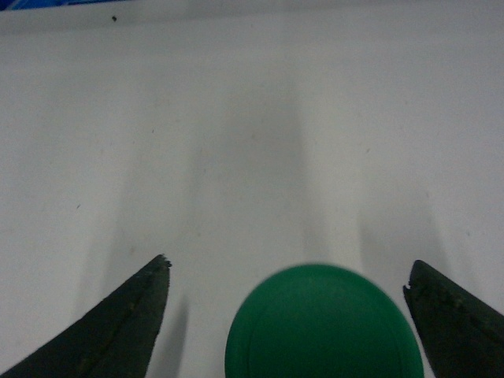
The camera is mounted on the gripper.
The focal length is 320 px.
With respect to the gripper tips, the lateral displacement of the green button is 0.005 m to the right.
